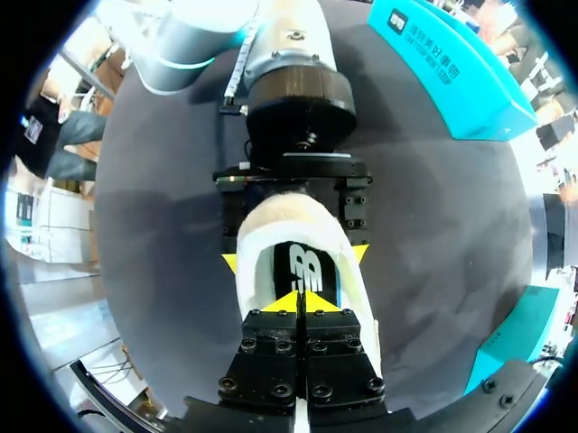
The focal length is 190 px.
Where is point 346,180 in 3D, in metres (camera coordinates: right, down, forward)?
(0.037, -0.035, 0.154)

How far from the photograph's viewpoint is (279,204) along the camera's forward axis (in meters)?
0.08

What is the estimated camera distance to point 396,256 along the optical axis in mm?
197

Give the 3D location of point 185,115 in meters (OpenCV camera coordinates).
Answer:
(-0.169, -0.155, 0.206)

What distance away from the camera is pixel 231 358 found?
7.04 inches

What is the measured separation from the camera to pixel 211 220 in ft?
0.64

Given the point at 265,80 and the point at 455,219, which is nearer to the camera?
the point at 265,80

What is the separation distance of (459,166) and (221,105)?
364mm

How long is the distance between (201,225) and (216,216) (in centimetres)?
2.1

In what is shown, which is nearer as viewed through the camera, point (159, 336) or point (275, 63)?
point (275, 63)

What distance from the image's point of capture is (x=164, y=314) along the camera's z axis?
18.0cm

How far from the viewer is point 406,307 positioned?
0.631 feet

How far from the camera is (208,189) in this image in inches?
7.74

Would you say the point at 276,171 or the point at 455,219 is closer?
the point at 276,171

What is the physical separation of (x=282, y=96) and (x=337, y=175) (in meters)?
0.08

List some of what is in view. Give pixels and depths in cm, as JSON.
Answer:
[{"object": "insole", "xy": [303, 265], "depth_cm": 15.3}]

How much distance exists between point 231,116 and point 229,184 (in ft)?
0.41

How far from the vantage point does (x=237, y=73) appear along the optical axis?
136 mm
